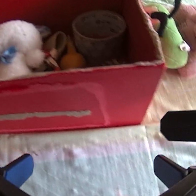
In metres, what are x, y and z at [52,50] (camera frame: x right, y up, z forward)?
(-0.069, 0.072, 0.274)

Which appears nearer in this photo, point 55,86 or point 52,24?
point 55,86

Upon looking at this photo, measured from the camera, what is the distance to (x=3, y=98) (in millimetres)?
162

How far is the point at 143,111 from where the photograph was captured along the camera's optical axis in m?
0.220

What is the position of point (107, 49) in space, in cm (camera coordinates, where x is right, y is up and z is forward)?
(1.4, 7.3, 27.4)

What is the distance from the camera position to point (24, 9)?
27.4 centimetres

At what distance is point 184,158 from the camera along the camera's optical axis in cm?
21.9

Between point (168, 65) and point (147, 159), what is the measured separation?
13.6cm

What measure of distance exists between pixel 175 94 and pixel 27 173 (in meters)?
0.239

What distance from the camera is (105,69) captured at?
0.478 ft

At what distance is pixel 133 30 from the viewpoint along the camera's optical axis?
0.239 m

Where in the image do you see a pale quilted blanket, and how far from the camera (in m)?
[95, 169], 0.224 m

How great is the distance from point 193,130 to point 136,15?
147 millimetres

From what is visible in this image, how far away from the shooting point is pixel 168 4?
0.398 meters

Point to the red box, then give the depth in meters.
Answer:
[45, 104], 0.181 meters

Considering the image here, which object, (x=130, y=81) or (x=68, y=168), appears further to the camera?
(x=68, y=168)

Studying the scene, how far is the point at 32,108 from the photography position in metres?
0.185

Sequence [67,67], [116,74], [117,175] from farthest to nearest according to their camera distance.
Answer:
1. [67,67]
2. [117,175]
3. [116,74]

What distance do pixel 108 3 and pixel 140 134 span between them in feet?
0.699

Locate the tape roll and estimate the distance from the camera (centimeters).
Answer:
[98, 34], 33.2 centimeters
